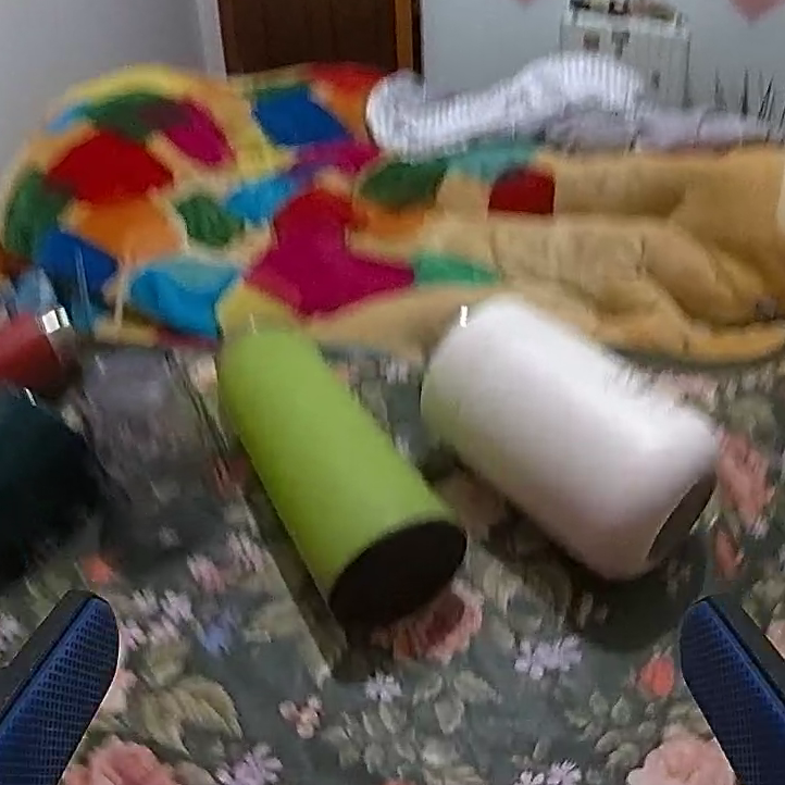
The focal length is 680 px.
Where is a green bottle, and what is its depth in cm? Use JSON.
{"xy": [336, 478], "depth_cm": 27.9}
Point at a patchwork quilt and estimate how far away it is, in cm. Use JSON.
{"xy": [413, 216], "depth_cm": 76.7}
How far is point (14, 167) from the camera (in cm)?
83.5
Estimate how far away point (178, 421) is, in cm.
30.6
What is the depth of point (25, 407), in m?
0.309
